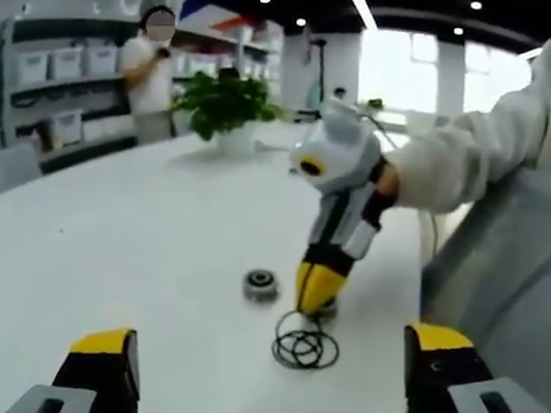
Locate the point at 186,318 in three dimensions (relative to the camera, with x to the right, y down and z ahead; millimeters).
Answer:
(-93, 119, 260)

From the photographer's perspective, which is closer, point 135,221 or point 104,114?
point 135,221

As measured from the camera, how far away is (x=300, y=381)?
0.197 m

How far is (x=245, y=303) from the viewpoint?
289 millimetres

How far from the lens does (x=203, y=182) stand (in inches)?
26.50

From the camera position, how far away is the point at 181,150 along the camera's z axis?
106.9 cm

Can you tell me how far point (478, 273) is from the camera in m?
0.254

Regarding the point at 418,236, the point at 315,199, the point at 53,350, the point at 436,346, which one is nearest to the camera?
the point at 436,346

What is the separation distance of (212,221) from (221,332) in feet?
0.836

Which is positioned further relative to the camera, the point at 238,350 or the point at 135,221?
the point at 135,221

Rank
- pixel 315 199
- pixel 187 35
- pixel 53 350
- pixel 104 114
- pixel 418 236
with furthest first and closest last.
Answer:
pixel 187 35, pixel 104 114, pixel 315 199, pixel 418 236, pixel 53 350

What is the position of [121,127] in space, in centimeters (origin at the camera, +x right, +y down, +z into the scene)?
(-151.1, -77.5, 228.8)

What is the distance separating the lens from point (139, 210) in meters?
0.507

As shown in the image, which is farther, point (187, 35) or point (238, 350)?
point (187, 35)

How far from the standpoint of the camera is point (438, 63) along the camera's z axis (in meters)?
3.998

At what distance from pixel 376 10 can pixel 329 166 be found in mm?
5082

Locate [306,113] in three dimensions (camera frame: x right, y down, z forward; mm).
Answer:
(265, -774, 2172)

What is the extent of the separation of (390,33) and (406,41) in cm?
36.4

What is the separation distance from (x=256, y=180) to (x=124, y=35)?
2.585m

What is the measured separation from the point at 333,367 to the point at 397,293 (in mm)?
138

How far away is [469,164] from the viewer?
260 mm

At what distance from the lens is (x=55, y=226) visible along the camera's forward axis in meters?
0.423

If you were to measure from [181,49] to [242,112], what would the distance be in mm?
2847
